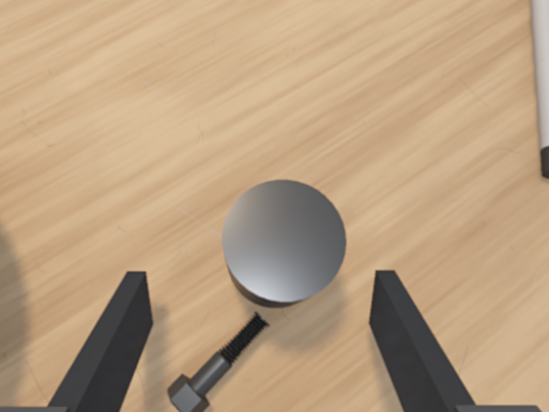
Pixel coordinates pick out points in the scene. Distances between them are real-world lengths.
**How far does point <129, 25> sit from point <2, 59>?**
Approx. 5.9 centimeters

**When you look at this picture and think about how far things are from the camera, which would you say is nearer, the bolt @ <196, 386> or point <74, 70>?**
The bolt @ <196, 386>

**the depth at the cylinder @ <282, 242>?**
Approx. 11.9 centimeters

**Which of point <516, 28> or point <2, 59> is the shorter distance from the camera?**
Point <2, 59>

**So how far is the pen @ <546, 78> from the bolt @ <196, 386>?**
Approx. 19.9 centimeters

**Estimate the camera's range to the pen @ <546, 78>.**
Approx. 18.3 centimeters

